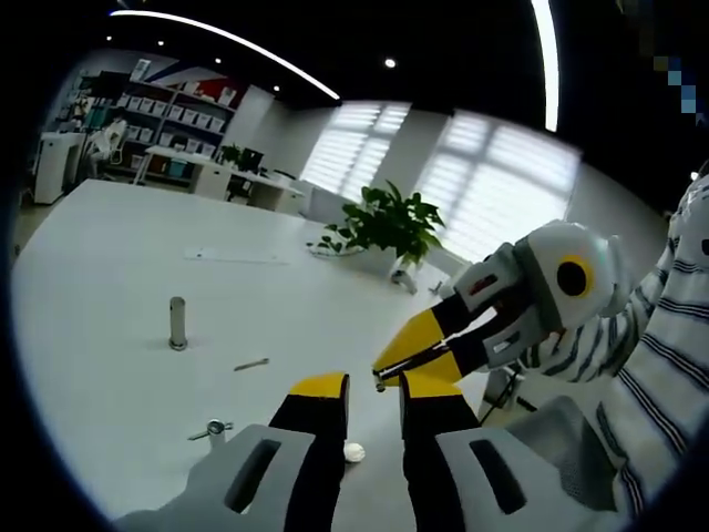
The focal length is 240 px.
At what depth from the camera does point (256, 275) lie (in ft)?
1.53

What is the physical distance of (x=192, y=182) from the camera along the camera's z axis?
92.24 inches

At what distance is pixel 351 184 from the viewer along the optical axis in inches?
130.37

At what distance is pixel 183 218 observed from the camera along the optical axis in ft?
1.69

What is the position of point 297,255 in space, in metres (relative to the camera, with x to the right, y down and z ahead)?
(-0.229, -0.049, 0.707)

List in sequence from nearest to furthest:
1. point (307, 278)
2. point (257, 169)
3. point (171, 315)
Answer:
point (171, 315) → point (307, 278) → point (257, 169)

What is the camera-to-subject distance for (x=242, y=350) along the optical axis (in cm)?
26.4

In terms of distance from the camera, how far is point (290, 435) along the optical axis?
0.06m

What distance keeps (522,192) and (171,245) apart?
2744mm

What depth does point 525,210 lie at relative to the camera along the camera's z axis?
6.574 feet

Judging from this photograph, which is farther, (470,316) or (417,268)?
(417,268)

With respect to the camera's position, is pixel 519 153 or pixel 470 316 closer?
pixel 470 316

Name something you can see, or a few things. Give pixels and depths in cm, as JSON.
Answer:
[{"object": "loose cotter pin", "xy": [252, 364], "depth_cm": 25.3}]

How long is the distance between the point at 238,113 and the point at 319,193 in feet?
14.31

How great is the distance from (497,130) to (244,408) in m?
3.14

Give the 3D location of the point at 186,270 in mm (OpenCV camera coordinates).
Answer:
(-342, 0, 337)

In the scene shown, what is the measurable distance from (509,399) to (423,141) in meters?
2.90

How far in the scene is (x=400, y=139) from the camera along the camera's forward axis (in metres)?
2.83
